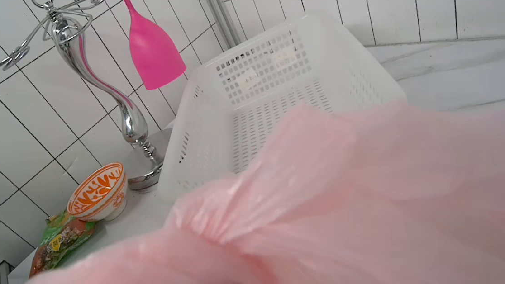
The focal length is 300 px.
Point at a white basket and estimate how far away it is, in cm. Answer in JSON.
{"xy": [303, 62], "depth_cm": 57.7}
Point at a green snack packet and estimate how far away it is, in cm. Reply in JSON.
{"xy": [68, 232], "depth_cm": 50.7}
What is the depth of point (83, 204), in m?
0.532
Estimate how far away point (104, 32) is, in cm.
66.2
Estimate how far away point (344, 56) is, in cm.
42.4
